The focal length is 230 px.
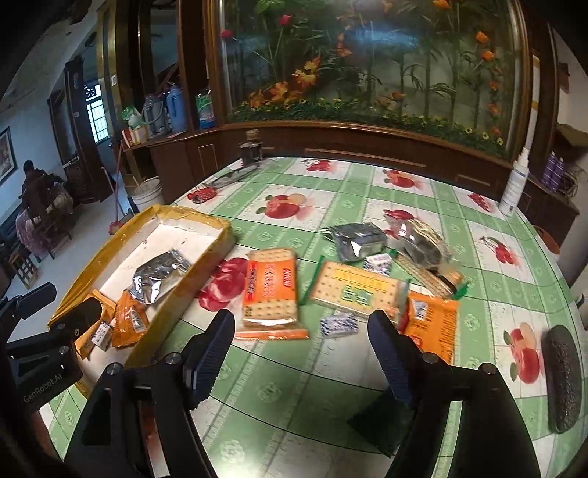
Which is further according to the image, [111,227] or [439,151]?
[111,227]

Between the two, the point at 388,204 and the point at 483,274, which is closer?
the point at 483,274

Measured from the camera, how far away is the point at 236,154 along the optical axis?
4.322 feet

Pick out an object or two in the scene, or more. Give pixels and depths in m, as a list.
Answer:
- orange cracker pack (270, 294): 0.227 m

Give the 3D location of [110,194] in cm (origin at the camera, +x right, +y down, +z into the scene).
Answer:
(-298.9, -92.4, 253.7)

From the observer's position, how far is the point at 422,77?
76.7cm

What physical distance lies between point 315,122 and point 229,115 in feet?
1.94

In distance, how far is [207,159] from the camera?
130.9 centimetres

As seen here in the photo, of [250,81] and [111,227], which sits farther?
[111,227]

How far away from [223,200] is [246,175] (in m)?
0.11

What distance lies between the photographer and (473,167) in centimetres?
88.5

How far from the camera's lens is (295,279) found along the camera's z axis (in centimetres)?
24.5

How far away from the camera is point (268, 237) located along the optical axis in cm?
32.8

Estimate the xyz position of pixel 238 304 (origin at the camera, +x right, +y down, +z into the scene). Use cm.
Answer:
(-6.9, 5.7, 24.3)

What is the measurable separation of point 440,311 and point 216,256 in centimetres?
27.1

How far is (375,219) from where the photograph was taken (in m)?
0.35

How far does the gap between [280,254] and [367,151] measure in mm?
1035

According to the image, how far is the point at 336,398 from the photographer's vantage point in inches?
6.46
